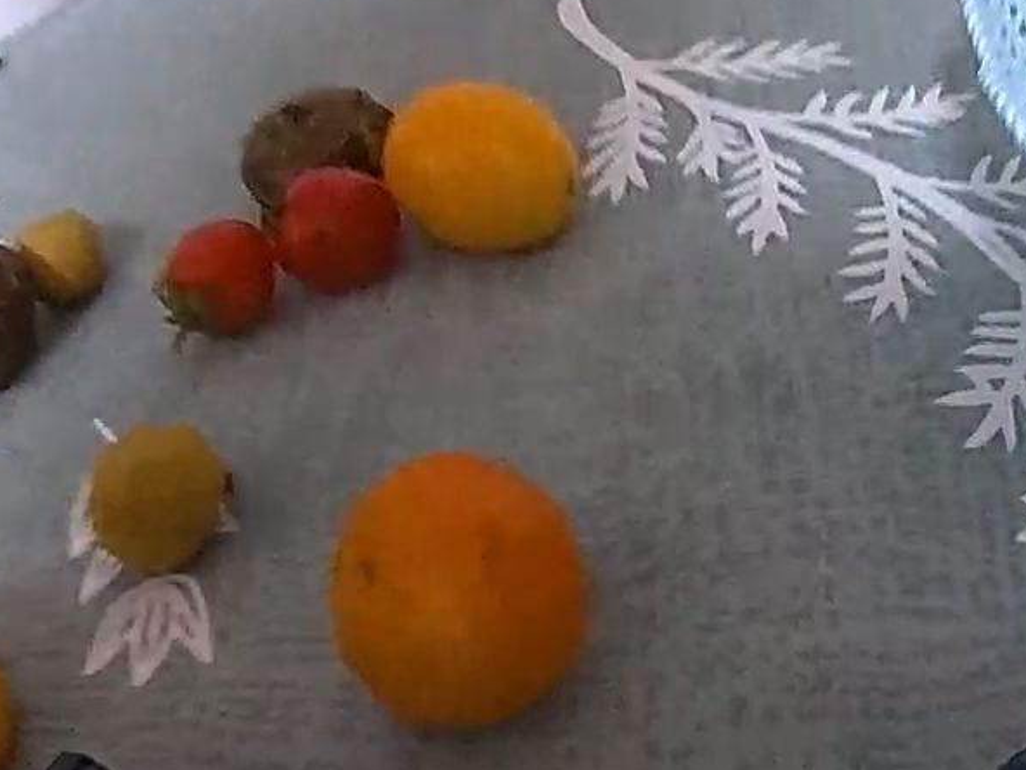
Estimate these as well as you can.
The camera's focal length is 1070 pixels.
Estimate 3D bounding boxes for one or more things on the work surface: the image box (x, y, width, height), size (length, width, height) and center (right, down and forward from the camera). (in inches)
1. orange fruit: [329, 453, 260, 277], [1.4, 1.2, 1.2], [-0.3, 1.3, 6.0] in

